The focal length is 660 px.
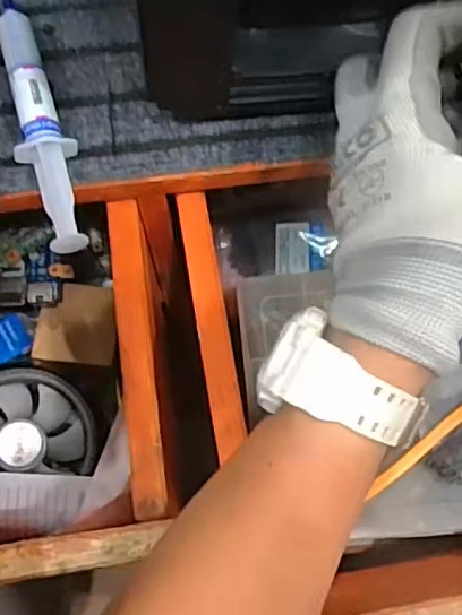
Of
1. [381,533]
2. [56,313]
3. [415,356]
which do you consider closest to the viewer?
[415,356]

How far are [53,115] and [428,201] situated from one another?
0.746 ft

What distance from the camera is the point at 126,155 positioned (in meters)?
0.385

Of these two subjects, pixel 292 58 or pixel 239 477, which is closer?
pixel 239 477

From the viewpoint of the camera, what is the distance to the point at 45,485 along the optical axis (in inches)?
16.88

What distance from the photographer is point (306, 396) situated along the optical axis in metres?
0.262

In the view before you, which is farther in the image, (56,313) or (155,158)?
(56,313)

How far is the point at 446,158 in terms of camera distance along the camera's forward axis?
0.842 ft

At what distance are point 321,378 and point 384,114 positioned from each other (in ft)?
0.366

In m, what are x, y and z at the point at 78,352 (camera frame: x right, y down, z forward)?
(-0.110, 0.032, 0.484)

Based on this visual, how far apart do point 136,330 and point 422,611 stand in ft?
0.676

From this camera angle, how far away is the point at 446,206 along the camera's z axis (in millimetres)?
256

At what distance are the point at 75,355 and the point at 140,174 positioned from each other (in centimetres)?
16.1

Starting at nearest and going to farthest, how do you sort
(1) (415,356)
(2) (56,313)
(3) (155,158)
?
(1) (415,356) < (3) (155,158) < (2) (56,313)

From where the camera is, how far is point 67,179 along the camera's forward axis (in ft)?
1.199

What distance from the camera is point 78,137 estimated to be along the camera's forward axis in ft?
1.268

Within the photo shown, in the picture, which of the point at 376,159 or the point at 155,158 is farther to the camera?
the point at 155,158

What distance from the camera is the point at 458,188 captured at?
0.255 meters

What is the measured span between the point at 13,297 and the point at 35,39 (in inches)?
6.80

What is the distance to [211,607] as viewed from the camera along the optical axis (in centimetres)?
25.6

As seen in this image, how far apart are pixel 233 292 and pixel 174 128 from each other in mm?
134

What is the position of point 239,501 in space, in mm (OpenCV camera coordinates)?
(3, 78, 269)

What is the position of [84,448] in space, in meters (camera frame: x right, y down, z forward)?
(-0.102, 0.097, 0.465)
